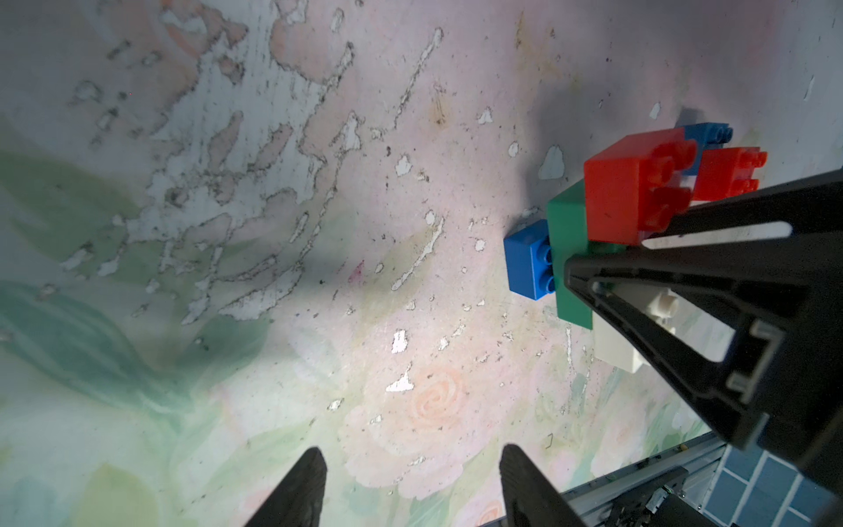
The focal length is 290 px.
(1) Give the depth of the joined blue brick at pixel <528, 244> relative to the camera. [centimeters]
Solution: 15.0 cm.
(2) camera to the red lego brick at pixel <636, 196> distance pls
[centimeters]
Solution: 10.2 cm.
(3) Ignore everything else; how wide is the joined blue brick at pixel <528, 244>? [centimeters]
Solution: 2.3 cm.
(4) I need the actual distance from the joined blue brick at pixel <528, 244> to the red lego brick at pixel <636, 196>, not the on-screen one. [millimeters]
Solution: 52 mm.
